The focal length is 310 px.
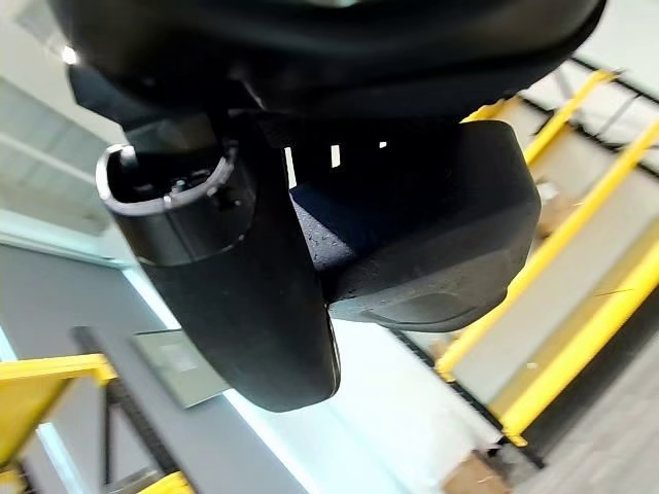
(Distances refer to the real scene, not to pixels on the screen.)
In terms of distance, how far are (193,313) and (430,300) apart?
0.208ft

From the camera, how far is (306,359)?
0.08 meters

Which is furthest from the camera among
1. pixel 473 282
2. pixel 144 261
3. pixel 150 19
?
pixel 473 282

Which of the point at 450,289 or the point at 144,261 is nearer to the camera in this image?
the point at 144,261

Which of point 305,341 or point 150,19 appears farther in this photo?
point 305,341

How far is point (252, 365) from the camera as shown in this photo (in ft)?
0.26

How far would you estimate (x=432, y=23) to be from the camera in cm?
4.1

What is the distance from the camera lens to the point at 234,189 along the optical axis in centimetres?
5.8

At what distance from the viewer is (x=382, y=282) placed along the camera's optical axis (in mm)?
81

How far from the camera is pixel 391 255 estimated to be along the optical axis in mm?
79

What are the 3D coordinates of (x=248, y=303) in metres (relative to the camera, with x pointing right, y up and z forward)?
(-0.018, -0.010, 0.068)

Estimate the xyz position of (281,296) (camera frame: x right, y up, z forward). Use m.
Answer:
(-0.011, -0.009, 0.071)

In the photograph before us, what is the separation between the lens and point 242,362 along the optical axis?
0.08 m

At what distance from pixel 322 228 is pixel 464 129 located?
0.05 metres

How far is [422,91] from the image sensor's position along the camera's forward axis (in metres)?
0.05

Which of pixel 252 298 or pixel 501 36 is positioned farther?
pixel 252 298

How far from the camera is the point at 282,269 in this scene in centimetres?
6.9

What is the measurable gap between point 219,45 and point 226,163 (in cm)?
1.8

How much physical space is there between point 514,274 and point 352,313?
48 mm

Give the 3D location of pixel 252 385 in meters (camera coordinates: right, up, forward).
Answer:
(-0.021, -0.035, 0.084)

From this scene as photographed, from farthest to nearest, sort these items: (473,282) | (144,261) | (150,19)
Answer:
1. (473,282)
2. (144,261)
3. (150,19)
